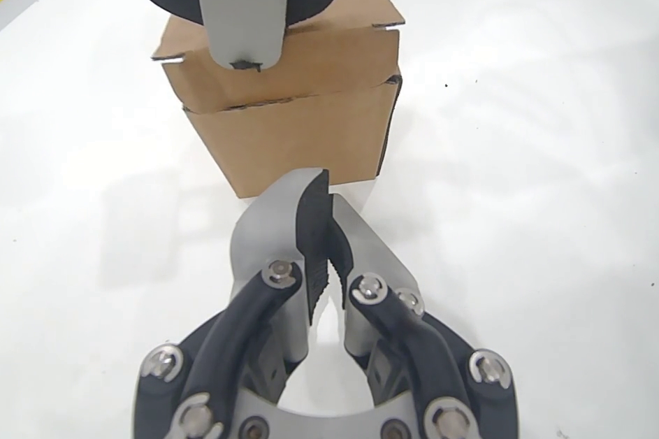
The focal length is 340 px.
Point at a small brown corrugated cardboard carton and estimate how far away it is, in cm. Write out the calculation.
Pixel: (321, 108)
Opposite edges: (194, 127), (398, 50)
Span in the image = sqrt((398 - 194)^2 + (127 - 50)^2) = 218 px
True span: about 8.9 cm
Distance from the camera = focal length * true span / span in the image = 340 * 8.9 / 218 = 13.9 cm
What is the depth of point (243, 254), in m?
0.094
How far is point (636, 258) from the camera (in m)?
0.170
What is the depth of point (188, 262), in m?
0.177
